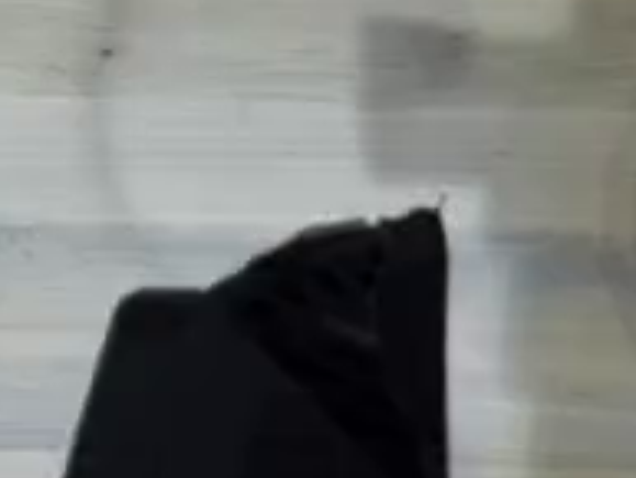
> So how far away from us is the spot at (x=93, y=179) in this picture, in centimeters?
Estimated at 45.1 centimeters.
> How far into the scene is the spot at (x=621, y=476), counting from the camera, in centimeters?
I'd estimate 45.1 centimeters.
> What's the camera depth reading for the spot at (x=225, y=146), in centimeters?
I'd say 44.0 centimeters.
> I'd like the distance from the camera to the spot at (x=571, y=295). [centimeters]
The spot at (x=571, y=295) sits about 43.5 centimeters away.
